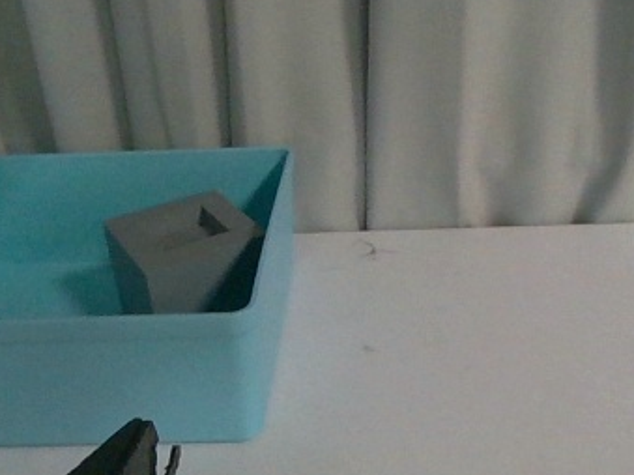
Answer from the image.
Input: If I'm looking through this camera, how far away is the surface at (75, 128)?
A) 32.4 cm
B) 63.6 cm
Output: B
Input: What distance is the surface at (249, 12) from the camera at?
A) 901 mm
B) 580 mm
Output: B
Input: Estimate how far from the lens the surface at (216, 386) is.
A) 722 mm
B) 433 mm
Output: B
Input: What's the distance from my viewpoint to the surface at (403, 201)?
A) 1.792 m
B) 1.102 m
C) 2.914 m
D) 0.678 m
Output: D
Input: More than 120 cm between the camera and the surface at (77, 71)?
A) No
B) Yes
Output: A
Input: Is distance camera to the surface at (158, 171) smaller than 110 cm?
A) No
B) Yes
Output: B
